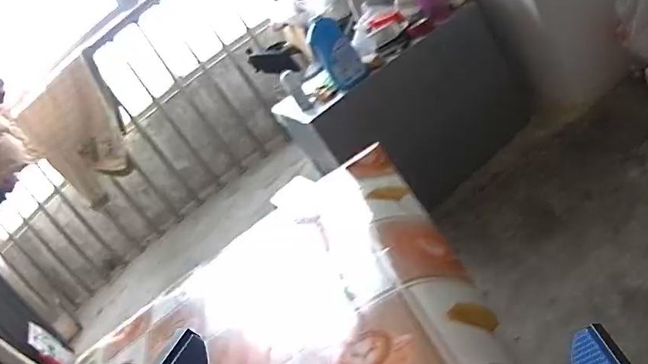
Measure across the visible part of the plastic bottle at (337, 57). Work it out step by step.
Actual span ~ 17.6 cm
Edge pixels: (313, 21), (356, 84)
Span in pixels = sqrt((356 - 313)**2 + (84 - 21)**2) = 76 px
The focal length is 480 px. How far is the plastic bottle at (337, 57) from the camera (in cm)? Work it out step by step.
Depth = focal length * actual span / span in pixels = 480 * 17.6 / 76 = 111.2 cm
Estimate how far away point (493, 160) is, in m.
1.28
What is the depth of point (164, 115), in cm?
217.5
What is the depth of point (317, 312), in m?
0.35
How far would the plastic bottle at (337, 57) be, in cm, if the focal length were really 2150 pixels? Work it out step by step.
Depth = focal length * actual span / span in pixels = 2150 * 17.6 / 76 = 497.9 cm
